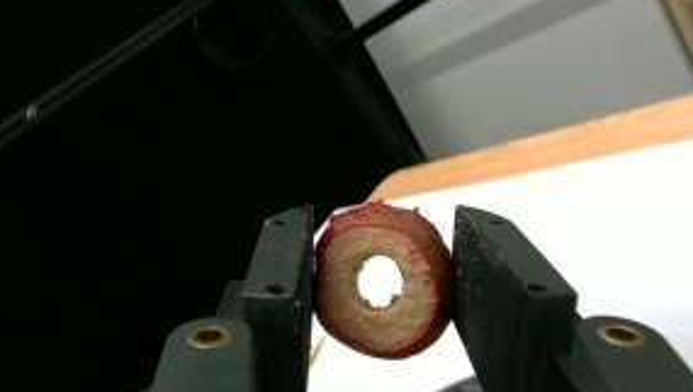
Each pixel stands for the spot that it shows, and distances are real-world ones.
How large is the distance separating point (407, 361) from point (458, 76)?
149.2cm

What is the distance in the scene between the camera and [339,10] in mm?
1671

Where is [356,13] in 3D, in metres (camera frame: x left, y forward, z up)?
(-0.033, 1.774, 0.601)

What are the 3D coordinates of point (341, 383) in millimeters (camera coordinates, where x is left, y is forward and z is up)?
(3, 361, -130)

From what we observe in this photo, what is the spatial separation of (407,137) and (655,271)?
1.620 meters

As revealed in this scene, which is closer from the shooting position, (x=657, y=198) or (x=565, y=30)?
(x=657, y=198)

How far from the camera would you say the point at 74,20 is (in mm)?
1289

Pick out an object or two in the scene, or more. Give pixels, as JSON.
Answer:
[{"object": "cored red fruit ring", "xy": [385, 283]}]

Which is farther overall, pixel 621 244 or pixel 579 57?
pixel 579 57

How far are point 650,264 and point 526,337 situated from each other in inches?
9.43

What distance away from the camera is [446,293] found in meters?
0.104

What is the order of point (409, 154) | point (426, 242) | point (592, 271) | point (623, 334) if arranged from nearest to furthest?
point (623, 334)
point (426, 242)
point (592, 271)
point (409, 154)

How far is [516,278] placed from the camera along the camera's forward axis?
0.077 m

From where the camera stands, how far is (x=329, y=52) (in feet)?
5.199

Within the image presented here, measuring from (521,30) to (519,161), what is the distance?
3.881ft

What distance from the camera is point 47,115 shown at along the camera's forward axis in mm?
1199

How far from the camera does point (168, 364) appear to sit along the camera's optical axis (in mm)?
63

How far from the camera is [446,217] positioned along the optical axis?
1.533 ft
